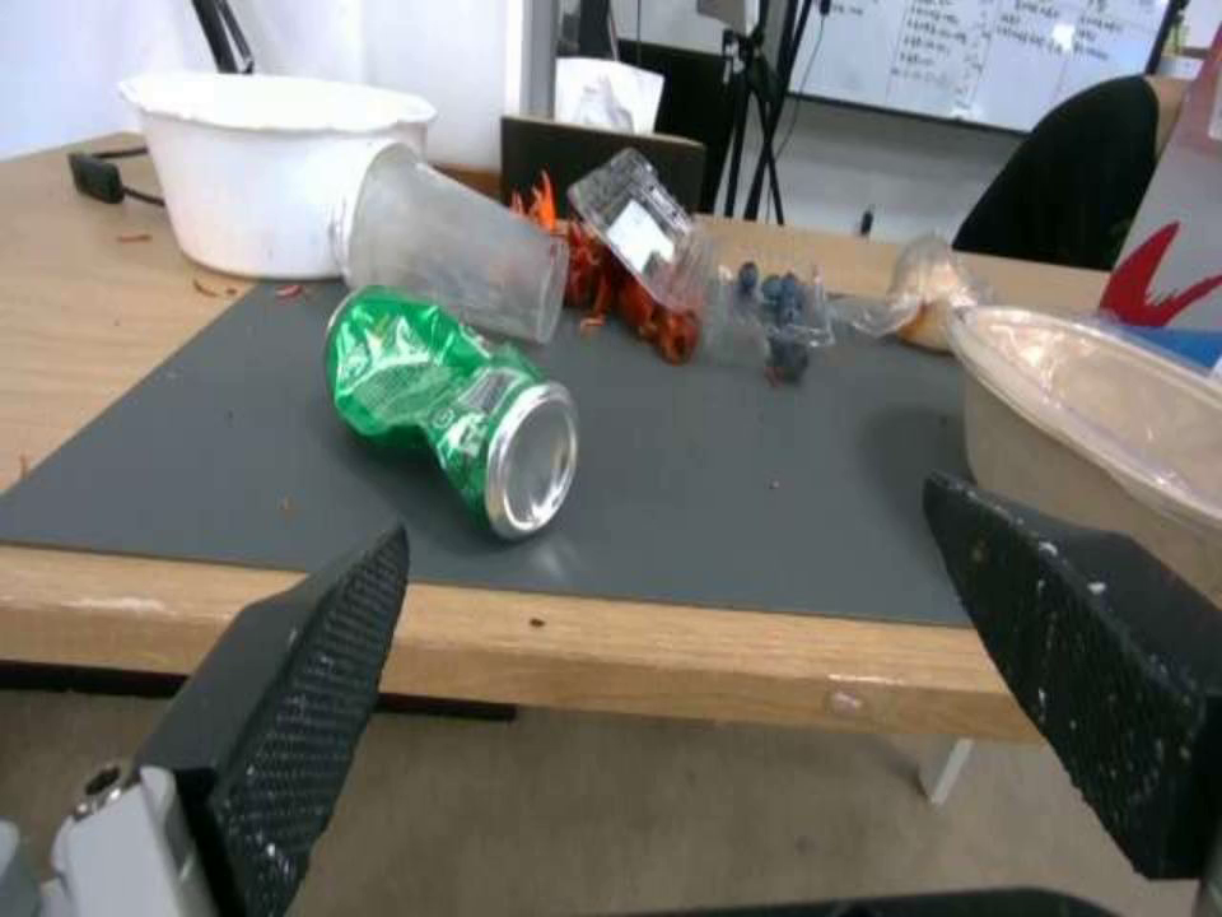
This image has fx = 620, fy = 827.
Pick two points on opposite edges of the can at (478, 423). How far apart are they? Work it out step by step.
Actual size ~ 14.3 cm
Edge pixels: (333, 314), (569, 491)
Size in the image = sqrt((569 - 333)**2 + (491 - 314)**2) = 295 px
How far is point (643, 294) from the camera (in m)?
0.47
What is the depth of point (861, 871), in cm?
106.2
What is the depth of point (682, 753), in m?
1.19
